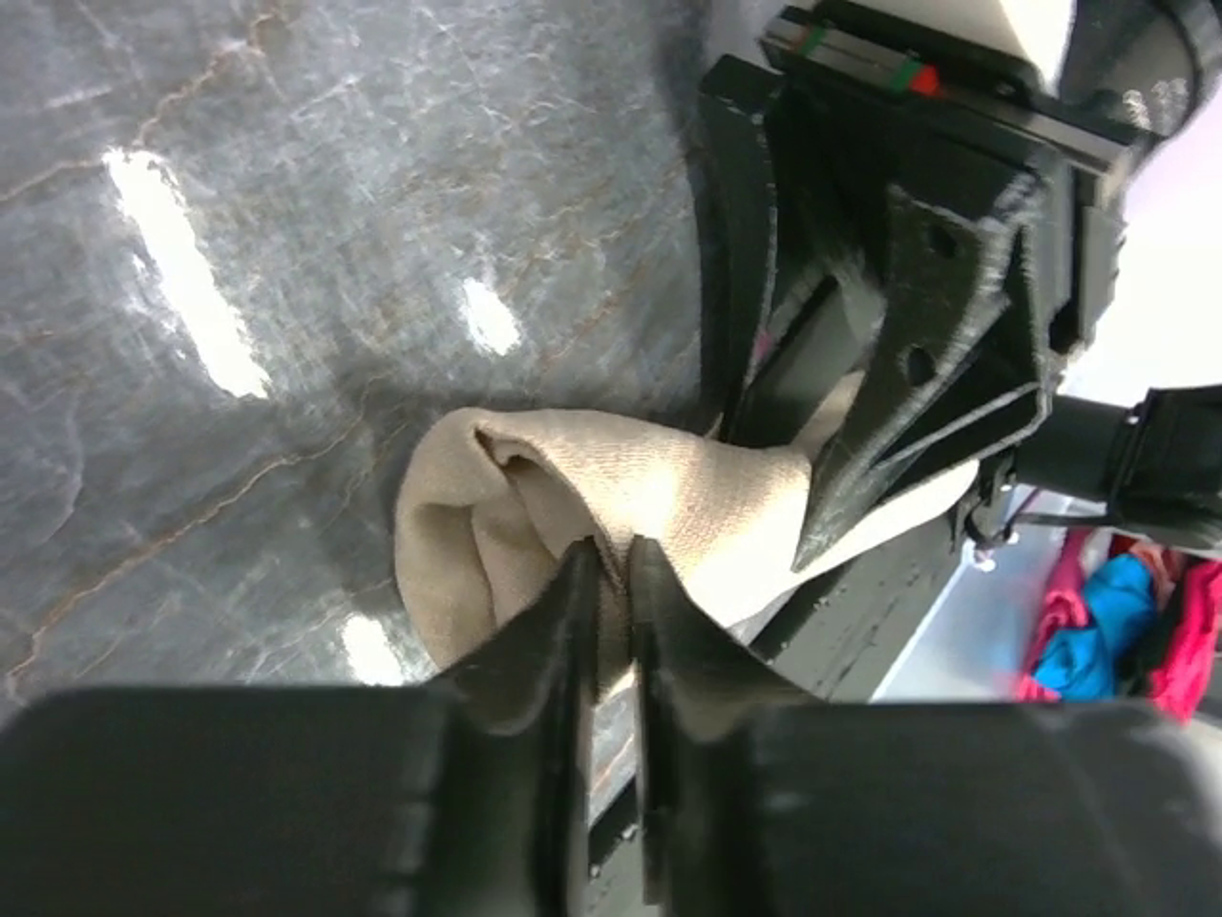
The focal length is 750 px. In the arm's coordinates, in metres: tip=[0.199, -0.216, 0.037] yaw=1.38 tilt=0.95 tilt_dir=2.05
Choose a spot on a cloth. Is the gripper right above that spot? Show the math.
Cloth: at (503, 488)
Going straight down, the gripper lands at: (506, 510)
Offset right in the picture ≈ -0.014 m
Offset up in the picture ≈ 0.014 m
Picture right, in the arm's axes = (cos(yaw), sin(yaw)) = (cos(1.38), sin(1.38)) = (0.190, 0.982)
Picture up, in the arm's axes = (-sin(yaw), cos(yaw)) = (-0.982, 0.190)
Move = offset right · picture right + offset up · picture up = -0.014 · (0.190, 0.982) + 0.014 · (-0.982, 0.190) = (-0.016, -0.011) m
Target = tip + move = (0.199, -0.216) + (-0.016, -0.011) = (0.183, -0.227) m
Distance to move = √((-0.016)² + (-0.011)²) = 0.019 m
Lined up (within 0.02 m)? 0.019 < 0.02, so yes
